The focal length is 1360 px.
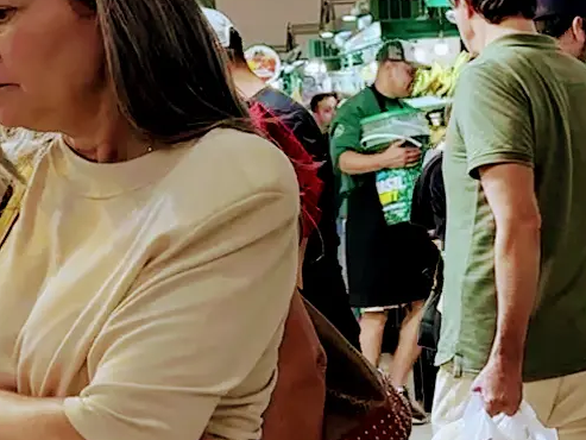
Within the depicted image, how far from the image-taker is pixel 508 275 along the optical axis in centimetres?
279

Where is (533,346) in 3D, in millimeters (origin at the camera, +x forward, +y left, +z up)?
(2915, -519, -274)

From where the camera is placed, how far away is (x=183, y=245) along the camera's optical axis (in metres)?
1.33

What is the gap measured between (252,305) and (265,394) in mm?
129

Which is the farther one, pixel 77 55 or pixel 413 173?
pixel 413 173

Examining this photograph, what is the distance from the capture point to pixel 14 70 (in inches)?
54.8

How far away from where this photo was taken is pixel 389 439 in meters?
1.82

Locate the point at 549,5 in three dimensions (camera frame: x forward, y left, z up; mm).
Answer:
(3435, -652, 547)

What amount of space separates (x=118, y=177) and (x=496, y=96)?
1566 mm

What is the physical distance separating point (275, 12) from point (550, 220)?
24.2 metres

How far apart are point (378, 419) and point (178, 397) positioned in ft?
1.83

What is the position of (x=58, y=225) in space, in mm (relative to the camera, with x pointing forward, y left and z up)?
(1435, 240, -6)

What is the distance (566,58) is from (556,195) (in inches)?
12.2

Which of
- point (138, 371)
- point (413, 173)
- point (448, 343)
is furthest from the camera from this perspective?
point (413, 173)

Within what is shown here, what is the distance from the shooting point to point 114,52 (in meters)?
1.39

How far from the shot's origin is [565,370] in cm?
292

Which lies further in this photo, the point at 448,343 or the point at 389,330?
the point at 389,330

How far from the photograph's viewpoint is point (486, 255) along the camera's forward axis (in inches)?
116

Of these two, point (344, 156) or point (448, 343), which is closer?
point (448, 343)

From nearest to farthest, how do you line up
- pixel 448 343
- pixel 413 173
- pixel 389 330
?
pixel 448 343 < pixel 413 173 < pixel 389 330

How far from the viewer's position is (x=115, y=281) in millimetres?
1345

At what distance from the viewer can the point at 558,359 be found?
292cm

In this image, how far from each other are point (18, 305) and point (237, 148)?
0.27 metres
